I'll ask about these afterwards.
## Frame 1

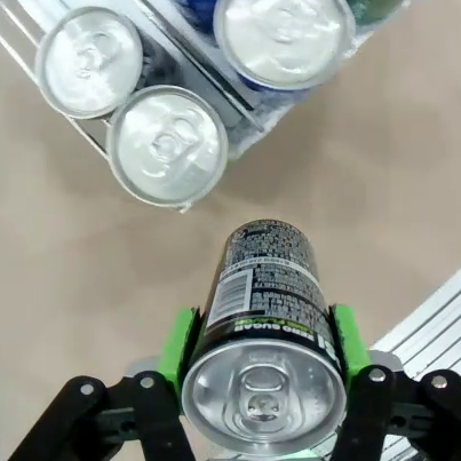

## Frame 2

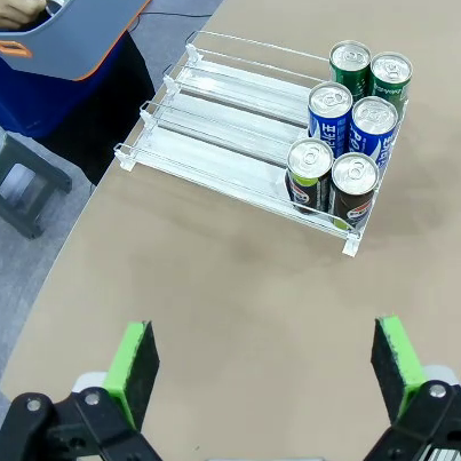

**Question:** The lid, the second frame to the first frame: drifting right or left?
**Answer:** left

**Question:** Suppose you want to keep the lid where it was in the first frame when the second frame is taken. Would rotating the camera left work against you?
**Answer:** yes

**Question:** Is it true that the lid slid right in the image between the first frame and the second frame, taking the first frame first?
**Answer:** yes

